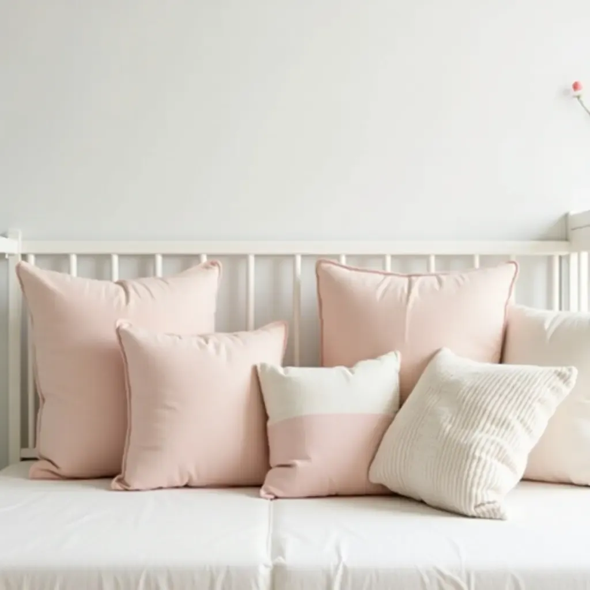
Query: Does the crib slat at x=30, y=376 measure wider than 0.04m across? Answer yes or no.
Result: No
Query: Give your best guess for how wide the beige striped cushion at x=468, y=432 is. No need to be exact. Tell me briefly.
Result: Roughly 0.4m.
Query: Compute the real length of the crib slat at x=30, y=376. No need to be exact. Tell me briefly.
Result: around 0.5m
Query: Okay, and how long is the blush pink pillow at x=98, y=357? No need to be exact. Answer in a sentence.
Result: I make the blush pink pillow at x=98, y=357 about 0.5m.
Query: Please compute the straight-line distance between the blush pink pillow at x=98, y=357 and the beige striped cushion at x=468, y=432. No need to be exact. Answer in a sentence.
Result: It comes to 0.9m.
